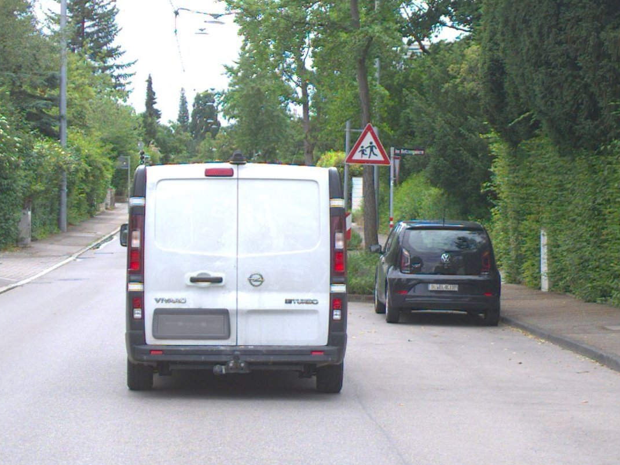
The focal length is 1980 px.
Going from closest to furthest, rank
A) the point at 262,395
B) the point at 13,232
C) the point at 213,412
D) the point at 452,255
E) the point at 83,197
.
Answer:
the point at 213,412, the point at 262,395, the point at 452,255, the point at 13,232, the point at 83,197

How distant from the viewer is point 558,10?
3000cm

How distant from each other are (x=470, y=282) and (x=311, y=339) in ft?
40.7

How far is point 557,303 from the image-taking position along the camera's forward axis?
30785 millimetres

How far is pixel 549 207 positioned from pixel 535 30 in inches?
251

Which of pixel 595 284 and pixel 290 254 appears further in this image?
pixel 595 284

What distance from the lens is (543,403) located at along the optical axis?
16.4 meters

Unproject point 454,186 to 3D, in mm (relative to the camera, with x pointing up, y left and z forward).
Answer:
(1439, -4566, 62986)

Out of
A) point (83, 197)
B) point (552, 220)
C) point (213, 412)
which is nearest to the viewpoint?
point (213, 412)

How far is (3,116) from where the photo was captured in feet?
177

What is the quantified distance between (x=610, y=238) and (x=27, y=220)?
2870cm

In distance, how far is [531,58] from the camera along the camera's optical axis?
32.3 m

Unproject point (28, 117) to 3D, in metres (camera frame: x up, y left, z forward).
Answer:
(3.45, 8.51, 59.75)

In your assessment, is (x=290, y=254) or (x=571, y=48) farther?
(x=571, y=48)

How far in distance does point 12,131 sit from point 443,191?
1649 cm

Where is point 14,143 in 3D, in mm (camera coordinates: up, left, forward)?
(2437, 8193, 54828)

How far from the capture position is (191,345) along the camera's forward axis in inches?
617

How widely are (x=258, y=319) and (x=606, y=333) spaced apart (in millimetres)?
9224

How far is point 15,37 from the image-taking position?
5822cm

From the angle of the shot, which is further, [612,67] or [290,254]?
[612,67]

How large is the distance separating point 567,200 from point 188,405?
67.4 ft

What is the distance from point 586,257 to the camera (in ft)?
106

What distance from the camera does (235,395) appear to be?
53.3 feet
